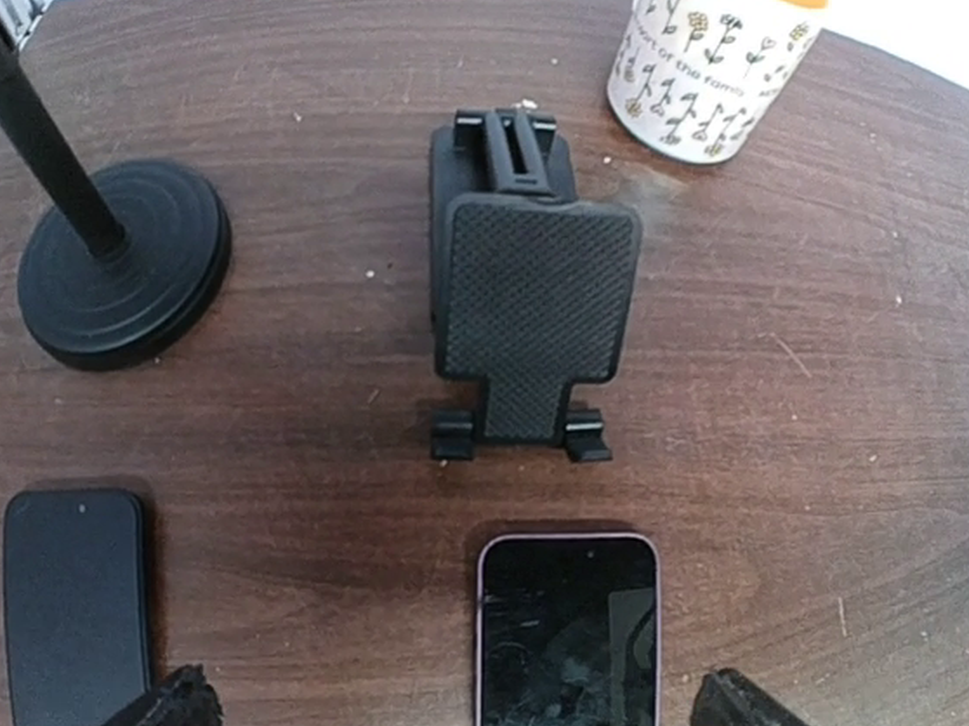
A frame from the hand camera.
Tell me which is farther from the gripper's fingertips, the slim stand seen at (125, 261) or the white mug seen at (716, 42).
The white mug
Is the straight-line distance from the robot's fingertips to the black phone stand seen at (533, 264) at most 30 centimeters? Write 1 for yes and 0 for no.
1
